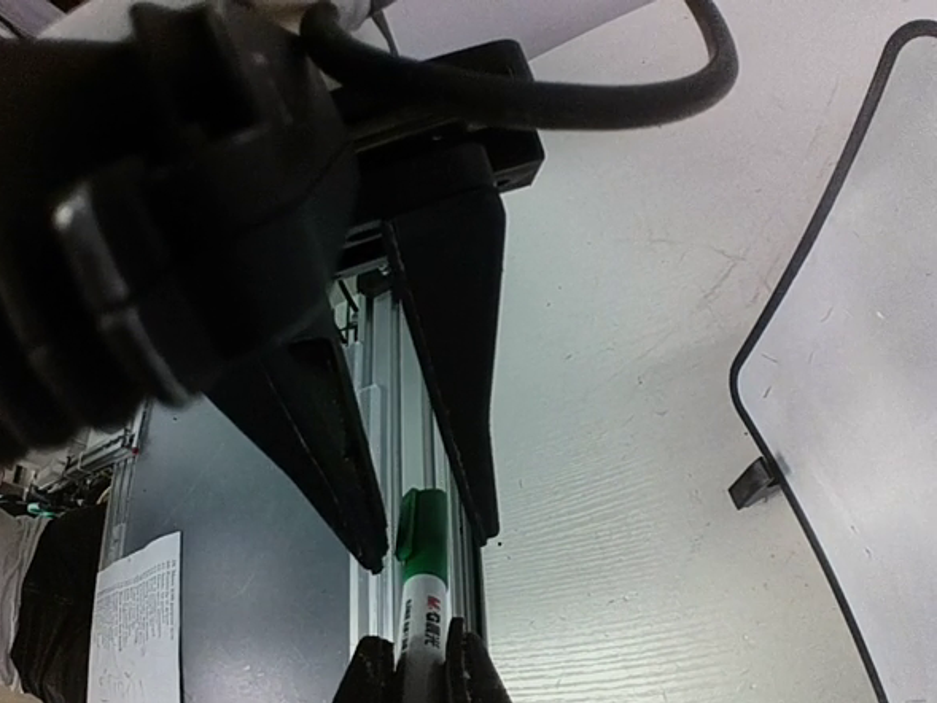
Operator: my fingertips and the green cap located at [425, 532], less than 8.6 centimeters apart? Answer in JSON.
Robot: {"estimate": true}
